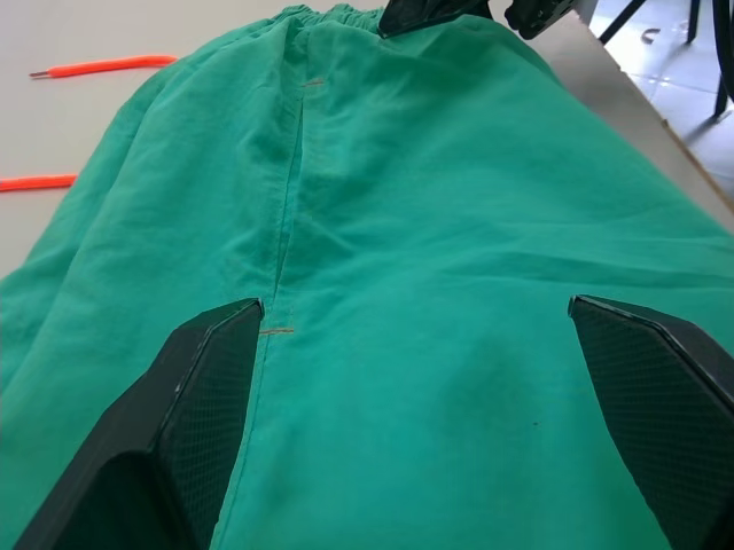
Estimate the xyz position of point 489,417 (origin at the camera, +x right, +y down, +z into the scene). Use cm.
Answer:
(3.4, 4.0, 12.5)

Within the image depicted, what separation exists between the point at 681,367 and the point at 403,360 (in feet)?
0.26

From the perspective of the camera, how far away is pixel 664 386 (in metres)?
0.07

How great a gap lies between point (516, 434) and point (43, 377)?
135 mm

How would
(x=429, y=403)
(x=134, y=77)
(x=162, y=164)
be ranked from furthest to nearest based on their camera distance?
(x=134, y=77) → (x=162, y=164) → (x=429, y=403)

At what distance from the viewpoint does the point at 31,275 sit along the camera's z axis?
0.542 ft

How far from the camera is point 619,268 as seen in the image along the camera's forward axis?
0.455 ft

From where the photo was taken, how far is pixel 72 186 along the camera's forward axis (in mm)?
205

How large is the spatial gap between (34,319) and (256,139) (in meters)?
0.11

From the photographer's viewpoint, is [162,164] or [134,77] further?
[134,77]

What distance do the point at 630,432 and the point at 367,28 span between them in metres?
0.24

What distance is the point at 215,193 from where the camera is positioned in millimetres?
180

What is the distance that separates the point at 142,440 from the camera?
0.06 metres

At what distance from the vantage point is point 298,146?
0.21 meters

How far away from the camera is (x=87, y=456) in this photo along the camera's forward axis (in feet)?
0.18

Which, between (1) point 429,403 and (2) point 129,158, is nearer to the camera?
(1) point 429,403

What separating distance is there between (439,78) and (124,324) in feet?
0.56

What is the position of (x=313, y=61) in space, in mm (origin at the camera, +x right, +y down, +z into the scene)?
(-26, -104, 218)

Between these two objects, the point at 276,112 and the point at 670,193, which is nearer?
the point at 670,193

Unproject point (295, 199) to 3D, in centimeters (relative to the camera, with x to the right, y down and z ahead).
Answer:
(-2.7, -2.8, 17.2)

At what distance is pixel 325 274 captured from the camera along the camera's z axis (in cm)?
15.7

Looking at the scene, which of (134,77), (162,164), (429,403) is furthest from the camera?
(134,77)
